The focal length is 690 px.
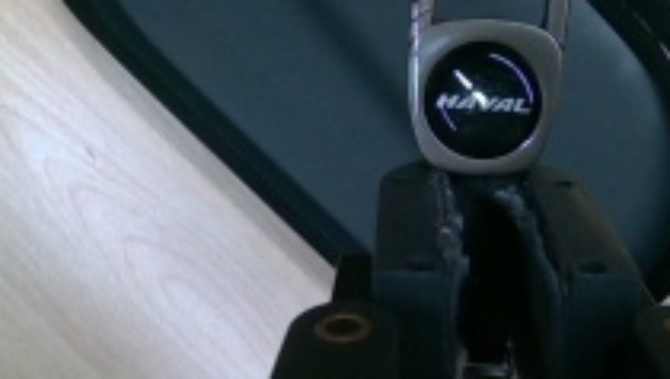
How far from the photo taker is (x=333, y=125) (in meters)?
0.279

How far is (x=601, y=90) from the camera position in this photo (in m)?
0.267

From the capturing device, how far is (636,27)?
0.868 feet

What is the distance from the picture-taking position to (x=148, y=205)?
288 mm

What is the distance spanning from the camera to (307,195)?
28.0 cm

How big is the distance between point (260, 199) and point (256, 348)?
61mm

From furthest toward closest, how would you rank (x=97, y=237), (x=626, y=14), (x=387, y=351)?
(x=97, y=237) → (x=626, y=14) → (x=387, y=351)

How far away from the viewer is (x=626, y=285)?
73 mm

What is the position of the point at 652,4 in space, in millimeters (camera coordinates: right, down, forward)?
(123, -72, 255)

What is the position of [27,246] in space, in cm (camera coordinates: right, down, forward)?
(-12.2, 2.3, 29.3)

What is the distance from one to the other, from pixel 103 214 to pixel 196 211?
37mm

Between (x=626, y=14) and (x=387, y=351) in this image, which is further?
(x=626, y=14)

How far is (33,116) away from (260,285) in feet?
0.370

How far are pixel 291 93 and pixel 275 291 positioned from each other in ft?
0.261

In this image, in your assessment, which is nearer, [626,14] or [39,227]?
[626,14]

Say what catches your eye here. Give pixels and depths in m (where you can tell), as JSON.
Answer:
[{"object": "metal keychain", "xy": [489, 55]}, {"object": "black oval tray", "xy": [224, 7], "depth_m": 0.283}]

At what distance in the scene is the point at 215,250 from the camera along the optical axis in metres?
0.286

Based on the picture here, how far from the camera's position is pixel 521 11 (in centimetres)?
27.0
